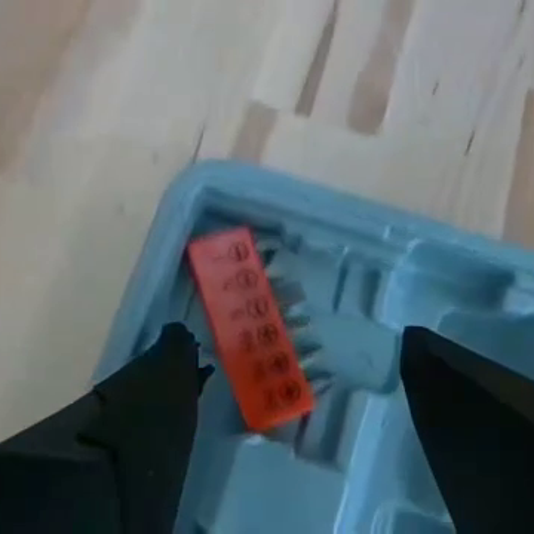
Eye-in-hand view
**Question:** Tell me the actual length of the orange bit strip. Tell me briefly.
**Answer:** It measures roughly 52 millimeters.

**Question:** check: width of the orange bit strip < 8 millimeters? Return a boolean.
**Answer:** False

